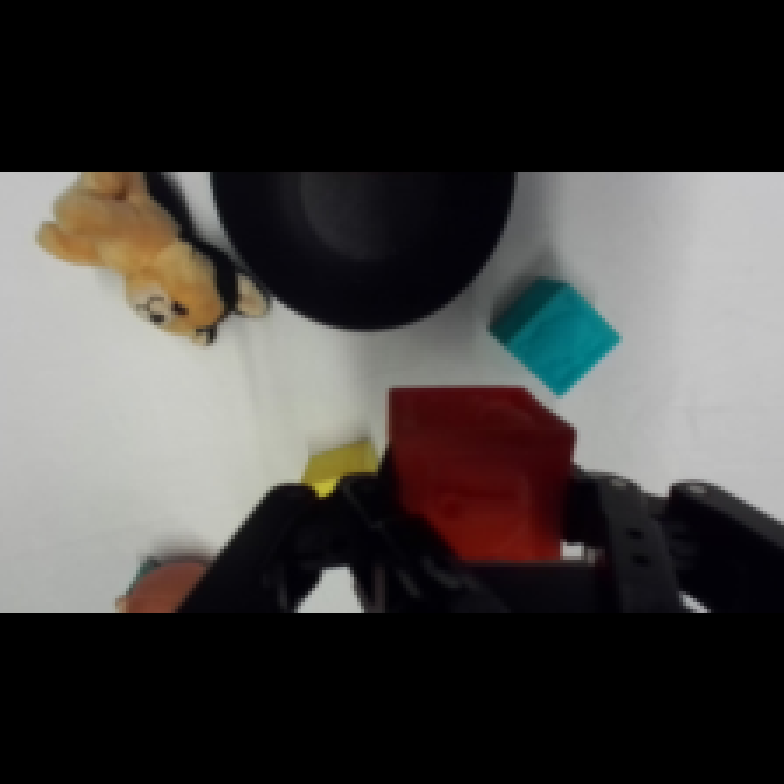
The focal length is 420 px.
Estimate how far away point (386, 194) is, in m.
0.301
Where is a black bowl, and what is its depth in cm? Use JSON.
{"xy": [365, 243], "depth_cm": 31.1}
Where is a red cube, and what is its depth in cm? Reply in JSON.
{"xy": [477, 474], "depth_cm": 12.4}
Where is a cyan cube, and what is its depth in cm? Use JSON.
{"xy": [554, 334], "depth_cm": 28.1}
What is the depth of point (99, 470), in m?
0.380
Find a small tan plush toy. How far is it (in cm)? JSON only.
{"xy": [148, 264], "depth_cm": 26.9}
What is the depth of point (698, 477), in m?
0.371
